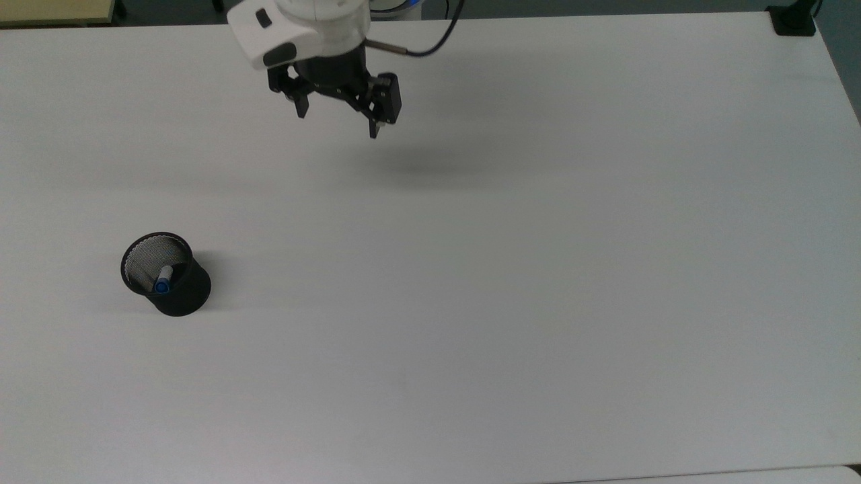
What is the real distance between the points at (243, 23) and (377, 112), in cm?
18.8
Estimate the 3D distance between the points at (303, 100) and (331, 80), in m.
0.122
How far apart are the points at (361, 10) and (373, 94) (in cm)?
14.7
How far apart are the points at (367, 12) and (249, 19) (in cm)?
10.7
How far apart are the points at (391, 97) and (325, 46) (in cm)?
11.5
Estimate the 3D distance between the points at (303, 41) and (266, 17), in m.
0.038
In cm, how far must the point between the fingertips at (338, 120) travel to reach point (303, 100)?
4.9
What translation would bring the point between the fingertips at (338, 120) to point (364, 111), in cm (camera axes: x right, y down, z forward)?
3.8, 0.1, -5.4
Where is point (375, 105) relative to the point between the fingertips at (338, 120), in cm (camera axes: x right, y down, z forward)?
4.9, -0.9, -4.3
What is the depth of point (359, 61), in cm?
61.2
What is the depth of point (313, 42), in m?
0.545
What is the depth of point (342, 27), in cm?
54.1
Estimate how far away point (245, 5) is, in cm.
54.6
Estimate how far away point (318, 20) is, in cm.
52.5
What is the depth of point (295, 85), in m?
0.682
